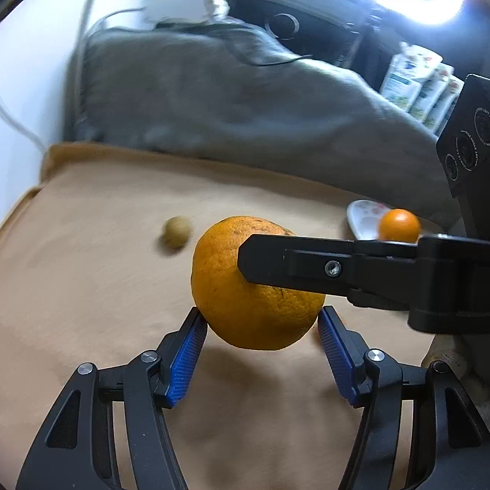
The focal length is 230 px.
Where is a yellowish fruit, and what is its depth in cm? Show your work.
Position in the image: (176, 228)
Edge pixels: (176, 216), (176, 248)
Size in pixels = 248 − 216 = 32 px
Real size ≈ 2.9 cm
Distance from the camera = focal length × real size / size in pixels = 230 × 2.9 / 32 = 20.8 cm
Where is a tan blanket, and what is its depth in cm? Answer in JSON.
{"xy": [75, 281], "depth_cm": 14.6}
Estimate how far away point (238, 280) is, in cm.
9.3
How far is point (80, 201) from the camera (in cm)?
20.0
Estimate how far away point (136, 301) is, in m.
0.160
